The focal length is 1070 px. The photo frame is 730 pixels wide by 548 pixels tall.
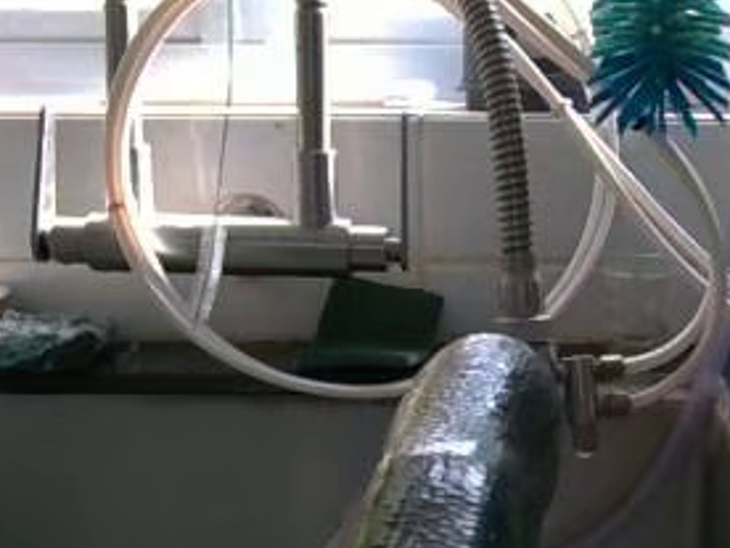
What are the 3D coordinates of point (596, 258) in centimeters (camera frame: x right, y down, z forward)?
(11.3, -0.8, 51.1)

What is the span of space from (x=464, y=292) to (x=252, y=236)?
0.367 feet

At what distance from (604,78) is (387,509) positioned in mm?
342

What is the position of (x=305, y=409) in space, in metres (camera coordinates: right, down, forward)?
(-0.028, 0.064, 0.508)

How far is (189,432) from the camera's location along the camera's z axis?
0.521m

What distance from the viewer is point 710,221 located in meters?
0.403

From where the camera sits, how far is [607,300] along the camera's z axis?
0.508m

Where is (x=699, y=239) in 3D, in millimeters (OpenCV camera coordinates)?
(154, -17, 476)

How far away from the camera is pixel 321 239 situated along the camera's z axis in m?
0.509

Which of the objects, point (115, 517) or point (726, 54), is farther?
point (115, 517)

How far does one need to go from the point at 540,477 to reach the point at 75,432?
0.478 m

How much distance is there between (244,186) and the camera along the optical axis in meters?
0.553

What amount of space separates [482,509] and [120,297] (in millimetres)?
511

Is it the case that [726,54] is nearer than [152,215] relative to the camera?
Yes

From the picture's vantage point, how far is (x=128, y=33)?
0.521m

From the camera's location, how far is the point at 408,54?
0.567m

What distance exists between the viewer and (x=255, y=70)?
1.775ft

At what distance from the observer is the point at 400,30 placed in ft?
1.822

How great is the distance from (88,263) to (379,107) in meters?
0.157

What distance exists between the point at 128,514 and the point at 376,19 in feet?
0.897

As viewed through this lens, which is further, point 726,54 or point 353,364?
point 353,364
